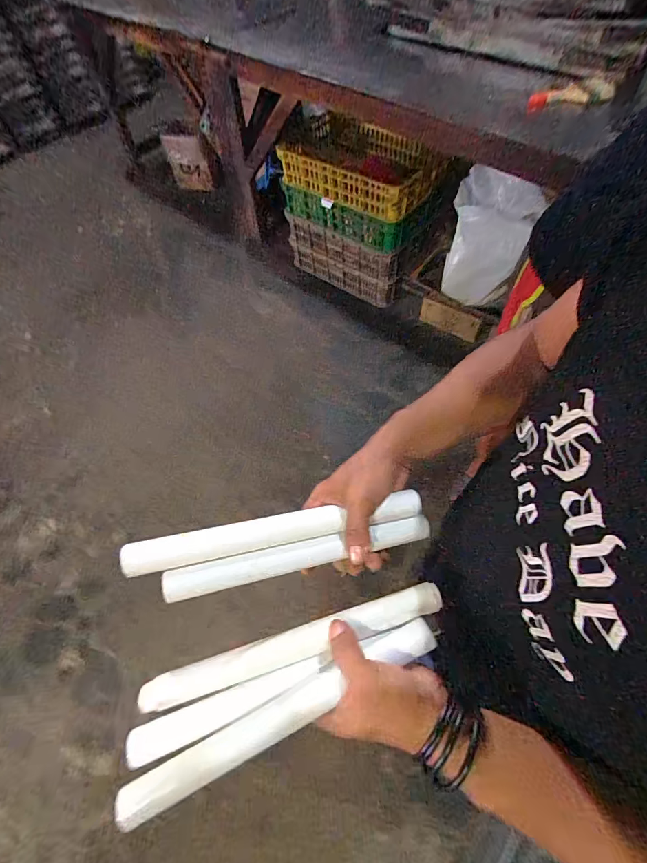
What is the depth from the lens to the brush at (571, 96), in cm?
102.7
